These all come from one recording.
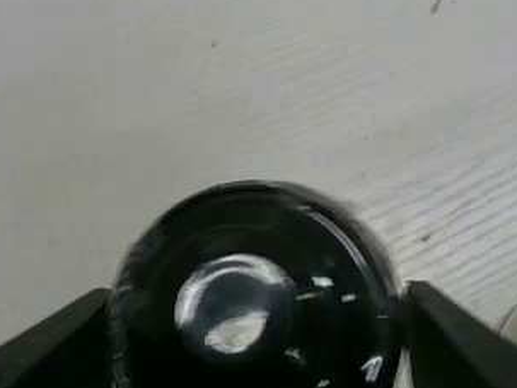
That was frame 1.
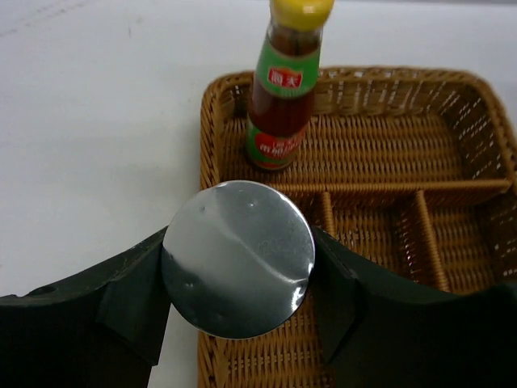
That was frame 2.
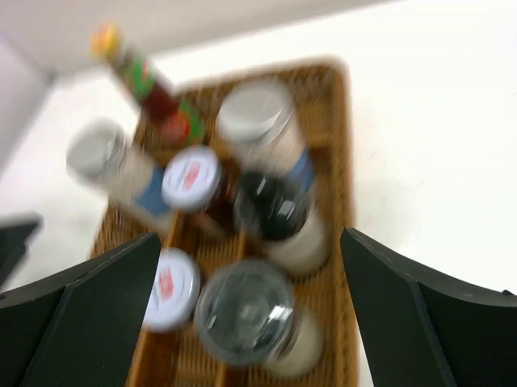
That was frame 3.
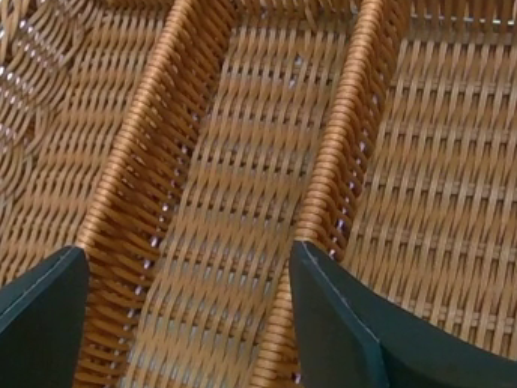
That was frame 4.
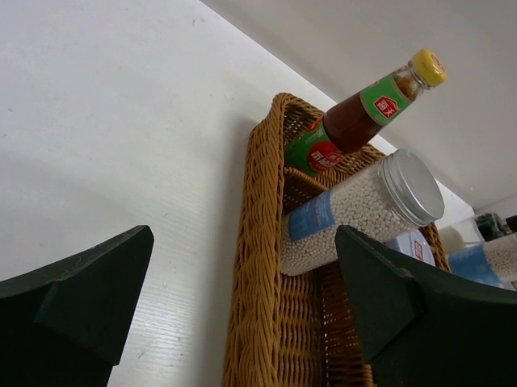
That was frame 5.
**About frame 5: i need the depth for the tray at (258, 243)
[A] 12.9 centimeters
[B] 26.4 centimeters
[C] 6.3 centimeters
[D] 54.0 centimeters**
B

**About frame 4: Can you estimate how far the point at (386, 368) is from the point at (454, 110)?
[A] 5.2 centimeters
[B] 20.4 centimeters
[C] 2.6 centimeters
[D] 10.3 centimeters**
B

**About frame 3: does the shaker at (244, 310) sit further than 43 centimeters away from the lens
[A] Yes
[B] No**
B

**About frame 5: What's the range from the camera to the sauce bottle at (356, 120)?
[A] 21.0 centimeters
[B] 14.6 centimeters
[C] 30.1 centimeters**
C

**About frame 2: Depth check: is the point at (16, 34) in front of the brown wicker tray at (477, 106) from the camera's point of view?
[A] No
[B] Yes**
A

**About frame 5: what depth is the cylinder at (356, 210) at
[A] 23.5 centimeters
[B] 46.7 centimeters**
A

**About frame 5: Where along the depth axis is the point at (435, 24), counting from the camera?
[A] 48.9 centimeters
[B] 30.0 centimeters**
A

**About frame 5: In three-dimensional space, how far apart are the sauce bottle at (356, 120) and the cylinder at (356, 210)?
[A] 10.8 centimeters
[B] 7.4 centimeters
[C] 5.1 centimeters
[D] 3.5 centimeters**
A

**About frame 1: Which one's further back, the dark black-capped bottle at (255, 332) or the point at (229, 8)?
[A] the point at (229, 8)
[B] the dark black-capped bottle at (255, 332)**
A

